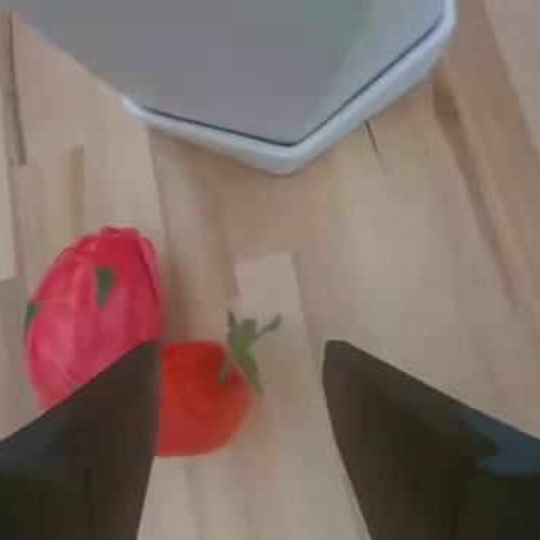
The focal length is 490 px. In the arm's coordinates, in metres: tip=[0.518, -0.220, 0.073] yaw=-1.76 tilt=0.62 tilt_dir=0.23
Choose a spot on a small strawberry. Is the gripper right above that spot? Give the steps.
Small strawberry: pixel (204, 393)
Where the gripper would land: (289, 361)
Offset right in the image ≈ -0.023 m
Offset up in the image ≈ -0.011 m
Image right, in the arm's axes = (cos(yaw), sin(yaw)) = (cos(-1.76), sin(-1.76)) = (-0.188, -0.982)
Image up, in the arm's axes = (-sin(yaw), cos(yaw)) = (0.982, -0.188)
Move = offset right × image right + offset up × image up = -0.023 × (-0.188, -0.982) + (-0.011) × (0.982, -0.188) = (-0.006, 0.025) m
Target = tip + move = (0.518, -0.220) + (-0.006, 0.025) = (0.512, -0.195) m
Distance to move = √((-0.006)² + 0.025²) = 0.026 m
Lined up (within 0.02 m)? 0.026 ≥ 0.02, so no
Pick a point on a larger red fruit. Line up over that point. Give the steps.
Larger red fruit: pixel (95, 309)
Where the gripper would land: (289, 361)
Offset right in the image ≈ -0.056 m
Offset up in the image ≈ 0.016 m
Image right, in the arm's axes = (cos(yaw), sin(yaw)) = (cos(-1.76), sin(-1.76)) = (-0.188, -0.982)
Image up, in the arm's axes = (-sin(yaw), cos(yaw)) = (0.982, -0.188)
Move = offset right × image right + offset up × image up = -0.056 × (-0.188, -0.982) + 0.016 × (0.982, -0.188) = (0.026, 0.052) m
Target = tip + move = (0.518, -0.220) + (0.026, 0.052) = (0.544, -0.168) m
Distance to move = √(0.026² + 0.052²) = 0.058 m
Lined up to begin with (within 0.02 m)? 0.058 ≥ 0.02, so no
